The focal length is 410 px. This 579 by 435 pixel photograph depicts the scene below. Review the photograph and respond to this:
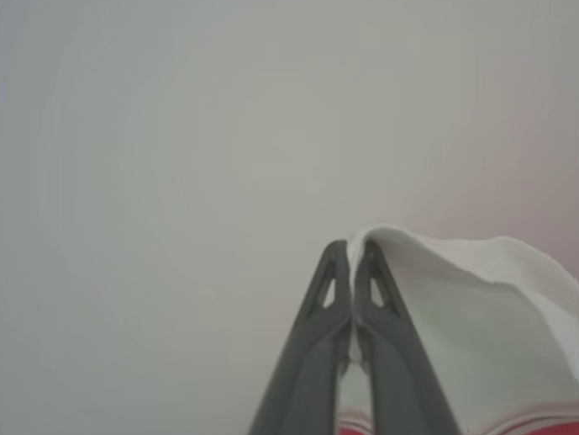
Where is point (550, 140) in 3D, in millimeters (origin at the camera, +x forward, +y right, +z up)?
(318, 220, 65)

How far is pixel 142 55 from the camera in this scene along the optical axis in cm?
31.8

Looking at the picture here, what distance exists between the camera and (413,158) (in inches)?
12.80

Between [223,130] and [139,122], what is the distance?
0.062 metres

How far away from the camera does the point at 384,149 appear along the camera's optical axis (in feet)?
1.064

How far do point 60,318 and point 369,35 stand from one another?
1.056 ft

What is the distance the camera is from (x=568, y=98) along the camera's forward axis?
0.307 m

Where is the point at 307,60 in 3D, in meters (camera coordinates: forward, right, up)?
(0.314, 0.013, 0.122)

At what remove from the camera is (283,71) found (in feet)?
1.037

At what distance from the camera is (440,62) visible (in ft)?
1.013

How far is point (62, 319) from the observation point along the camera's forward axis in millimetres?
348

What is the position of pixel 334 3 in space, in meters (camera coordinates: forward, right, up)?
(0.305, 0.033, 0.165)

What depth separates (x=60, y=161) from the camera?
0.331 meters

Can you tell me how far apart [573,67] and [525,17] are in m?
0.059

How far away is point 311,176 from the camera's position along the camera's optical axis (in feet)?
1.080

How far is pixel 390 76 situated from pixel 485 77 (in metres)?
0.079

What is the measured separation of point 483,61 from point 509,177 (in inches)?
3.93

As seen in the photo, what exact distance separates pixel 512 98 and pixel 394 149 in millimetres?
108
